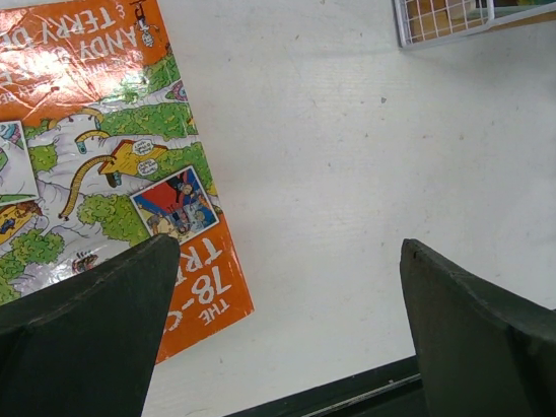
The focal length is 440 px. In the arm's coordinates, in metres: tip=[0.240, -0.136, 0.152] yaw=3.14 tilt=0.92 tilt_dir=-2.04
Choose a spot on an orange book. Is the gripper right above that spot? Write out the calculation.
Orange book: pixel (33, 110)
Where the gripper would land: (188, 207)
Offset right in the image ≈ -0.074 m
Offset up in the image ≈ 0.051 m
Image right, in the arm's axes = (cos(yaw), sin(yaw)) = (cos(3.14), sin(3.14)) = (-1.000, 0.002)
Image up, in the arm's axes = (-sin(yaw), cos(yaw)) = (-0.002, -1.000)
Move = offset right × image right + offset up × image up = -0.074 × (-1.000, 0.002) + 0.051 × (-0.002, -1.000) = (0.074, -0.051) m
Target = tip + move = (0.240, -0.136) + (0.074, -0.051) = (0.314, -0.187) m
Distance to move = √(0.074² + (-0.051)²) = 0.090 m
Lined up (within 0.02 m)? 0.090 ≥ 0.02, so no
